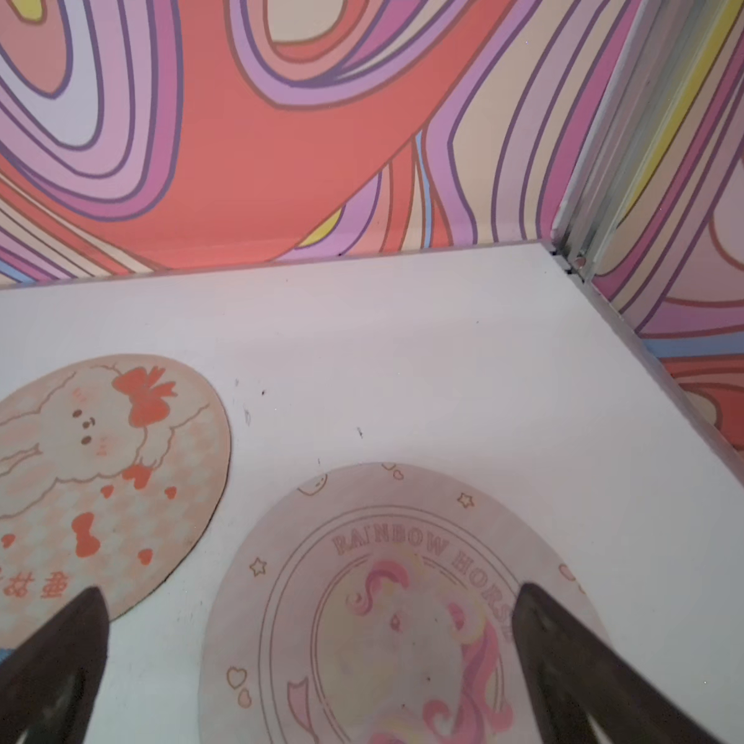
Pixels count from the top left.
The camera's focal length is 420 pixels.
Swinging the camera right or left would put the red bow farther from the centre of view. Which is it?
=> right
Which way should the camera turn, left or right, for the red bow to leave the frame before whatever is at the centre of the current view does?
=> right
